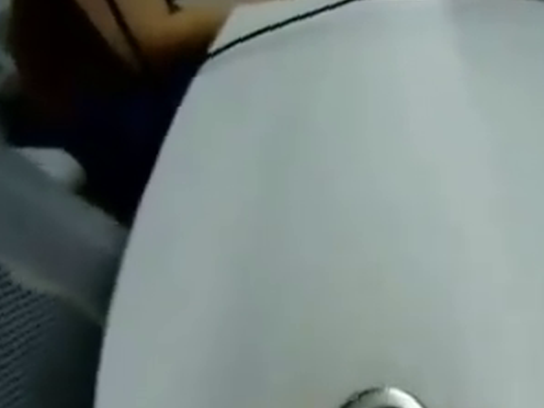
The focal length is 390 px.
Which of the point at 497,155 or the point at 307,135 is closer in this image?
the point at 497,155

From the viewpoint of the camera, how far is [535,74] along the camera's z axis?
19.4 centimetres

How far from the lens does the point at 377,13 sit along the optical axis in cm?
26.5

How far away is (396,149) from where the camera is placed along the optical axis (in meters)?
0.179

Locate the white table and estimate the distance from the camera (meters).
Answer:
[506,181], 0.154 meters

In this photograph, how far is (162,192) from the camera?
0.668ft

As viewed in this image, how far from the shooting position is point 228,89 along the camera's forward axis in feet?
0.797

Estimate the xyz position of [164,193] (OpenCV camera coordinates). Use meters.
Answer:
(-0.057, -0.007, 0.202)

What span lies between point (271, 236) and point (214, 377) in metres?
0.064

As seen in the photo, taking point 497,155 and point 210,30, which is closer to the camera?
point 497,155

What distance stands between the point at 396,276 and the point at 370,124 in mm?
86

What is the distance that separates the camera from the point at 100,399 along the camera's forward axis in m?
0.145

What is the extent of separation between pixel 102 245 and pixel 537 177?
21.6cm

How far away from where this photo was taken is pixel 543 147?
0.160m

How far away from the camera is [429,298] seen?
0.435 feet

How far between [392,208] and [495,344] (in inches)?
2.80

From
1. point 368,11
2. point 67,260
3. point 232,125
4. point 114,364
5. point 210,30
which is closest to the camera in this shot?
point 114,364

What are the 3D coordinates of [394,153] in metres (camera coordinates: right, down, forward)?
(0.057, -0.025, 0.178)
